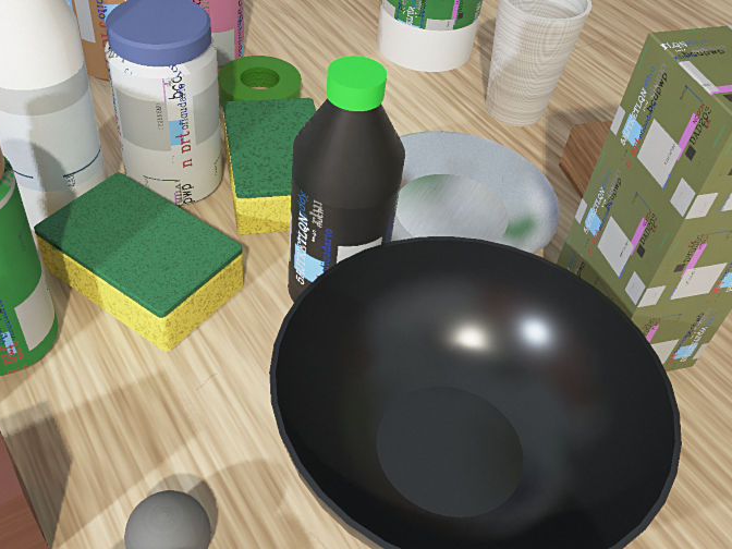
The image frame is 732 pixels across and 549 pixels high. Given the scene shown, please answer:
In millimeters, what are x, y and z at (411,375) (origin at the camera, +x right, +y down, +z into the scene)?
(26, 59, 457)

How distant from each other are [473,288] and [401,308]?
44mm

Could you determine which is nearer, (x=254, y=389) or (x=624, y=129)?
(x=624, y=129)

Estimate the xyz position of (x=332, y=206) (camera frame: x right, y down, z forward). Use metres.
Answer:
(-0.018, -0.036, 0.417)

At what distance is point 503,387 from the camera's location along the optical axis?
1.500 ft

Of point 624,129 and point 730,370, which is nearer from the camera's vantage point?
point 624,129

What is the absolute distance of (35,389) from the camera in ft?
1.416

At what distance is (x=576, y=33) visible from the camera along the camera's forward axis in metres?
0.589

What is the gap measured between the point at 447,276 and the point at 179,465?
0.604 ft

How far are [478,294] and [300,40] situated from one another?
357 millimetres

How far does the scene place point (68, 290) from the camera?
19.01 inches

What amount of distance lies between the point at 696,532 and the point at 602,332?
112 mm

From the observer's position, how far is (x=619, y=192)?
0.420 m

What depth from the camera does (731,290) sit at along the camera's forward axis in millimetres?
435

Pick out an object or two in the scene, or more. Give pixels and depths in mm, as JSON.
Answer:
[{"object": "plate", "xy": [473, 192], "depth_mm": 580}]

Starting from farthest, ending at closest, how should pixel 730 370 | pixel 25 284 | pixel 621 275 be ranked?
pixel 730 370
pixel 621 275
pixel 25 284

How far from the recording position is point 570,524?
386 mm

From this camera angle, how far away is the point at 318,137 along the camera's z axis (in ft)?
1.328
